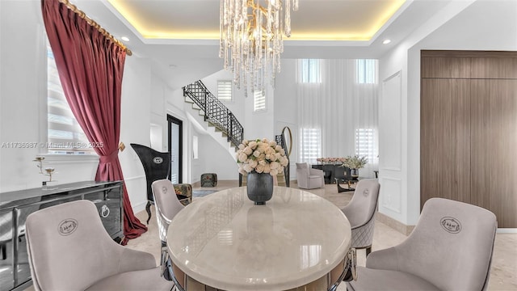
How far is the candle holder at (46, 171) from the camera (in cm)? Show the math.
Edges: (37, 155), (48, 185)
True size ≈ 28.3 cm
Apparent size = √((48 - 37)² + (185 - 155)²) = 32 px
Focal length ≈ 230 px
Distance = focal length · true size / apparent size = 230 · 28.3 / 32 = 203.4 cm
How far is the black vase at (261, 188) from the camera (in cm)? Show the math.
Edges: (259, 173), (259, 204)
True size ≈ 22.0 cm
Apparent size = 204 - 173 = 31 px
Distance = focal length · true size / apparent size = 230 · 22.0 / 31 = 163.2 cm
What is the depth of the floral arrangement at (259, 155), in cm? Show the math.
Edges: (236, 158), (288, 159)
True size ≈ 37.0 cm
Apparent size = √((288 - 236)² + (159 - 158)²) = 52 px
Distance = focal length · true size / apparent size = 230 · 37.0 / 52 = 163.7 cm
